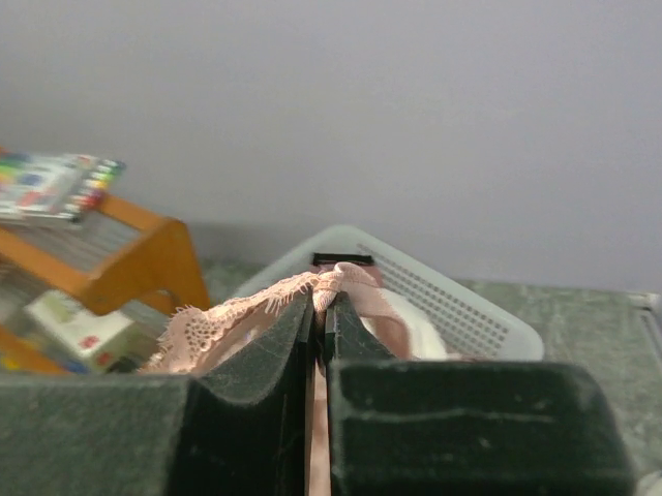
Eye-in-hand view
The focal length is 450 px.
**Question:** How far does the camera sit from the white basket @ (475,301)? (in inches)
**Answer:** 23

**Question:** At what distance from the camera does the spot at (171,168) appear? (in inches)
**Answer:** 28

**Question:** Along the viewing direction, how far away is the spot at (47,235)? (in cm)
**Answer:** 41

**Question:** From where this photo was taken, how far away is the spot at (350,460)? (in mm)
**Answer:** 30

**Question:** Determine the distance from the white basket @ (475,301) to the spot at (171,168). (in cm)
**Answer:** 49

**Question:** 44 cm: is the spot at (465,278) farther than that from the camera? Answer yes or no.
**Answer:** yes

